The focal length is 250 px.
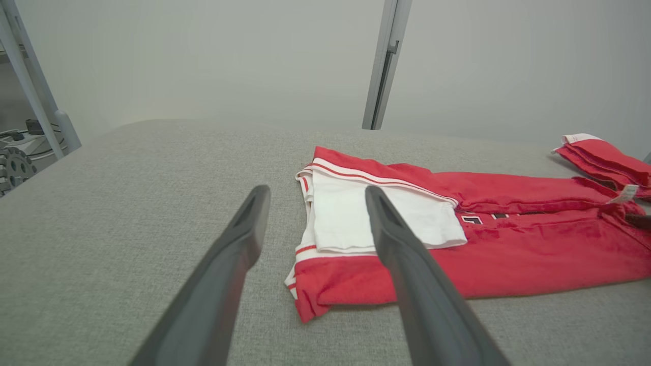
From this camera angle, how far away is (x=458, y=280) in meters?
0.20

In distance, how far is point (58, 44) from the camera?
26.81 inches

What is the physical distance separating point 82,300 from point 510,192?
428 mm

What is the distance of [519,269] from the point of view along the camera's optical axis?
21.2cm

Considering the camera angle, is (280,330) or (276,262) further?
(276,262)

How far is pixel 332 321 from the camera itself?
184 millimetres

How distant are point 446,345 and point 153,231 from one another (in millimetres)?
263

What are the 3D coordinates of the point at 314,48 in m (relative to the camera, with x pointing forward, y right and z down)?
(0.703, -0.032, -0.355)

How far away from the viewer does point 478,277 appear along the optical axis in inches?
8.06

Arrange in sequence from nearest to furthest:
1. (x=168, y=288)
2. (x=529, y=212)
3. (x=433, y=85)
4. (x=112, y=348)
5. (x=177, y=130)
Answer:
(x=112, y=348)
(x=168, y=288)
(x=529, y=212)
(x=177, y=130)
(x=433, y=85)

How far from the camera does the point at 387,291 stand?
18.9 cm

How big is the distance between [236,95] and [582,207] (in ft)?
2.66

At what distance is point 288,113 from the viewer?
805 millimetres

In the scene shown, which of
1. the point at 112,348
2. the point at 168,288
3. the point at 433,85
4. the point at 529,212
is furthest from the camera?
the point at 433,85

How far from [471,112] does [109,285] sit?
37.07 inches

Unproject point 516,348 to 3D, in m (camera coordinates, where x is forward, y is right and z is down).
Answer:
(0.177, 0.142, 0.131)

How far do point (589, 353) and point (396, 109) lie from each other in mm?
723

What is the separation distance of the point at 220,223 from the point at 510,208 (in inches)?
12.39

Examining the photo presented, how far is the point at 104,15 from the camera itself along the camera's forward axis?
643 millimetres

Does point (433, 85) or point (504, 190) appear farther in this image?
point (433, 85)

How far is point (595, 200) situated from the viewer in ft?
0.93

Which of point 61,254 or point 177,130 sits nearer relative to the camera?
point 61,254

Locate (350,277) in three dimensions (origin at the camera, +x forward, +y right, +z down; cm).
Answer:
(19.1, 1.9, 8.0)
